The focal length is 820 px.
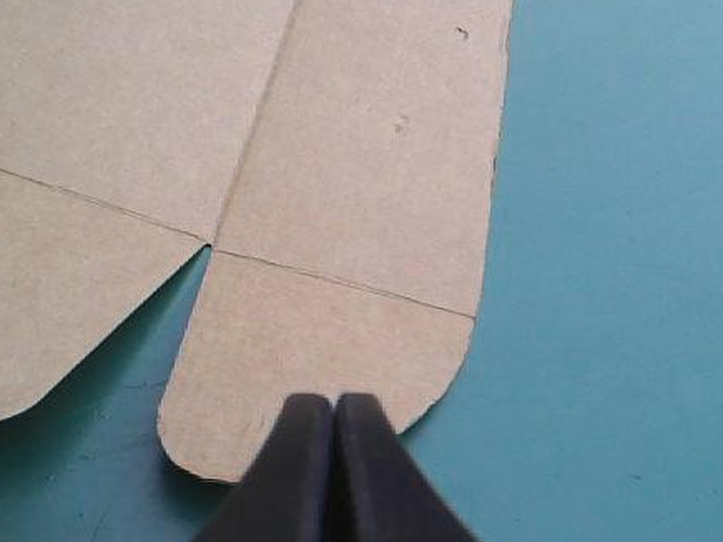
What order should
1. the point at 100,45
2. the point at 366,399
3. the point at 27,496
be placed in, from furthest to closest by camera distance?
the point at 100,45 → the point at 27,496 → the point at 366,399

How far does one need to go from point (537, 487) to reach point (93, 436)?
140mm

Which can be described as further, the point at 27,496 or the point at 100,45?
the point at 100,45

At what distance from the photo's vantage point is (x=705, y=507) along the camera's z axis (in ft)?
0.905

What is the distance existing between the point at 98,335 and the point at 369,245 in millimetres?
102

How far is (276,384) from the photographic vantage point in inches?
10.47

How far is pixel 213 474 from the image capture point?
0.246 meters

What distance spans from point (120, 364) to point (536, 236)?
0.163 meters

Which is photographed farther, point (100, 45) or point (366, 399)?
point (100, 45)

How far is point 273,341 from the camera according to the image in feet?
0.900

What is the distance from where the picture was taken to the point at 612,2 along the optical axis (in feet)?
1.347

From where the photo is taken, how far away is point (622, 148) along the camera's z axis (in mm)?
356

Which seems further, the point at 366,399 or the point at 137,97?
the point at 137,97

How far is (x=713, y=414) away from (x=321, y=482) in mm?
239

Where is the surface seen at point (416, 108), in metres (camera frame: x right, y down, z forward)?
(0.023, -0.068, 0.345)

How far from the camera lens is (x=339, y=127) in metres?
0.331

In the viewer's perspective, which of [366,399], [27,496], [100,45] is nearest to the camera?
[366,399]

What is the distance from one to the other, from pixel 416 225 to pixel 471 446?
8.6cm

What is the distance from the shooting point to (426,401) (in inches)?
10.79

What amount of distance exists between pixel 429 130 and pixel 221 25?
10.1cm

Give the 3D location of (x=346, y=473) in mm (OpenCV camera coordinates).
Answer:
(-2, 23, 96)

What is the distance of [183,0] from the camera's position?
353mm

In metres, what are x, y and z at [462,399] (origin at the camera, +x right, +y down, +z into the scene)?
(0.034, 0.043, 0.279)
